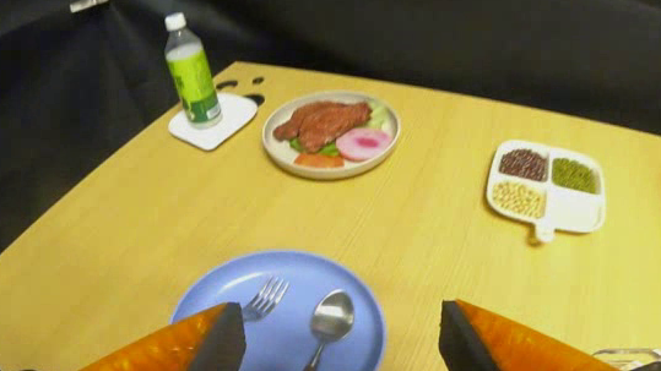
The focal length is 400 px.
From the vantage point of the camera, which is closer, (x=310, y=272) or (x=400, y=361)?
(x=400, y=361)

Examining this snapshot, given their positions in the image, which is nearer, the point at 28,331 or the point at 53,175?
the point at 28,331

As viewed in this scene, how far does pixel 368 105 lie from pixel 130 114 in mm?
728

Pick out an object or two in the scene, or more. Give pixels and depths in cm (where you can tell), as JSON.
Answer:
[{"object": "wire cutlery holder", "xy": [629, 356]}, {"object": "fork", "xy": [264, 298], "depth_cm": 38.3}, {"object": "blue plate", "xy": [352, 365], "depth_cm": 31.8}, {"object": "wooden table", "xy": [408, 249], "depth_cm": 42.6}]

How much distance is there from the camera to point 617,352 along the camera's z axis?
0.916 ft

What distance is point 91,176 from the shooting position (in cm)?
57.7

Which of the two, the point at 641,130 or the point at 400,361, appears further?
the point at 641,130

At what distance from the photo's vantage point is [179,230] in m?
0.474

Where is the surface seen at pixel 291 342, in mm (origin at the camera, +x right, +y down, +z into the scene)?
(-37, 167, 346)

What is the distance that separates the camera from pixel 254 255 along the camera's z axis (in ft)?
1.315

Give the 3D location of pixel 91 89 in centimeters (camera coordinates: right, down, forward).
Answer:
(-61.4, -26.5, 87.1)

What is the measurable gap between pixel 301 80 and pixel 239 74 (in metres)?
0.158

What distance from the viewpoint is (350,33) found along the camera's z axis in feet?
2.328

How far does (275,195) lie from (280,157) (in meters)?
0.072

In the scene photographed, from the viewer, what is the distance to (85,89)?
85.6 centimetres

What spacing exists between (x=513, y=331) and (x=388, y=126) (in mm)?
499

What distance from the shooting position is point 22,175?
2.536ft

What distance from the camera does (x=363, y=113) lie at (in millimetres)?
602
